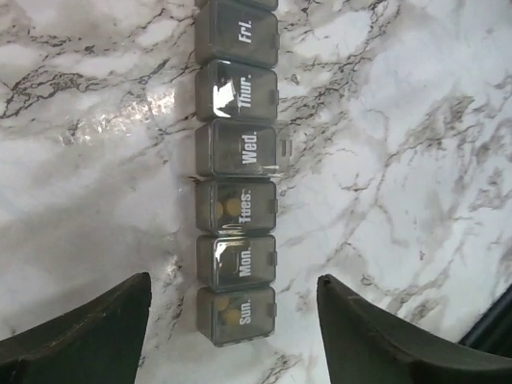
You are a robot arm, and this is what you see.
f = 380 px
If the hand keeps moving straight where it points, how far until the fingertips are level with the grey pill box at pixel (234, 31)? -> Around 10.8cm
